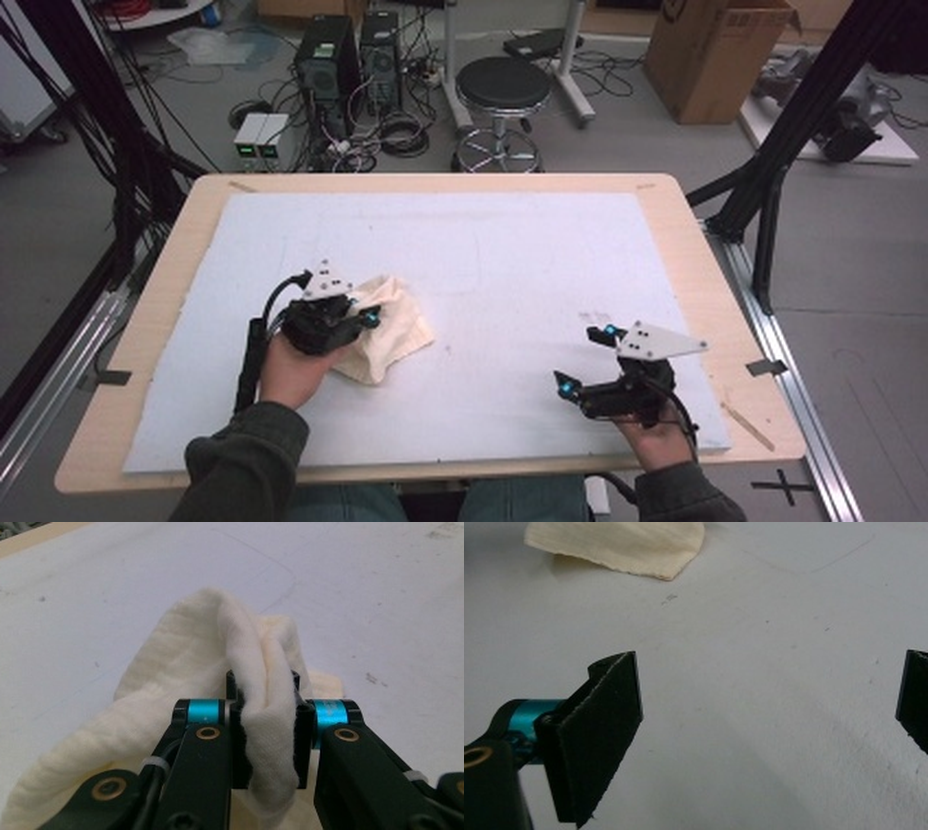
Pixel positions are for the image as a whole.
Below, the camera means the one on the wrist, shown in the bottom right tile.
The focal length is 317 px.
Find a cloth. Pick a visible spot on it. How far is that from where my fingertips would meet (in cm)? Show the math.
Where the fingertips would meet: pixel (760, 679), depth ≈ 11.2 cm
Cloth: pixel (624, 525), depth ≈ 28.9 cm
Ahead = object depth − fingertip depth = 28.9 − 11.2 = 17.7 cm
Right of the fingertips ≈ -11.0 cm
Down from the fingertips ≈ -12.9 cm
Total distance = √(ahead² + right² + down²) = √(17.7² + (-11.0)² + (-12.9)²) = 24.5 cm
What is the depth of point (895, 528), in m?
0.355
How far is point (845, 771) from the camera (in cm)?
15.7
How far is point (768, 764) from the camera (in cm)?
15.9
